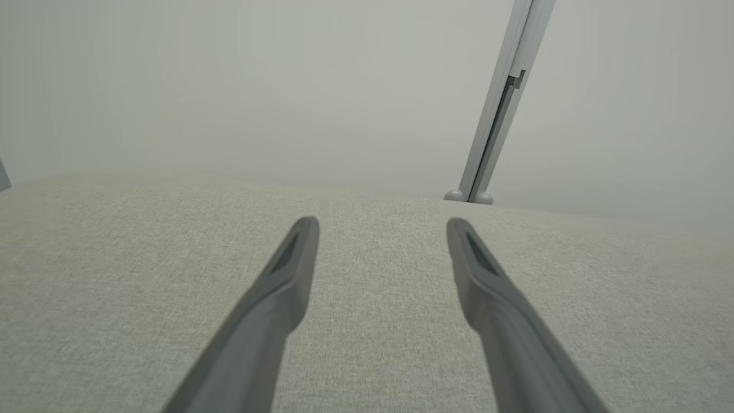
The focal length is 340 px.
camera range to pixel (40, 76): 63.0 cm
closer to viewer pixel (222, 250) vs pixel (25, 120): pixel (222, 250)
3D dist pixel (209, 138) to pixel (40, 76): 31.0 cm
viewer distance to pixel (625, 138): 66.3 cm
depth reading for pixel (209, 138): 68.5 cm
